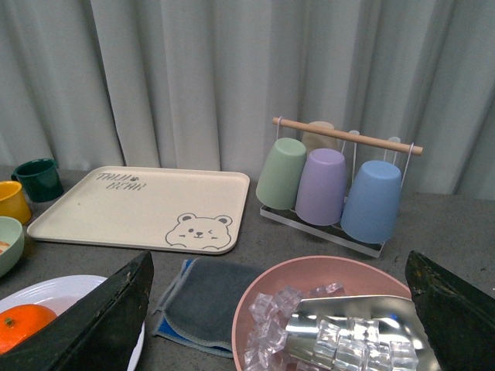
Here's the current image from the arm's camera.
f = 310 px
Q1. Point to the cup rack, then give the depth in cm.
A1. (x=348, y=137), 49.7 cm

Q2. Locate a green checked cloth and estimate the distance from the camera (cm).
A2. not visible

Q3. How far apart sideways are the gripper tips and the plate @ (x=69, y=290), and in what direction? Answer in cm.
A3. left by 25.1

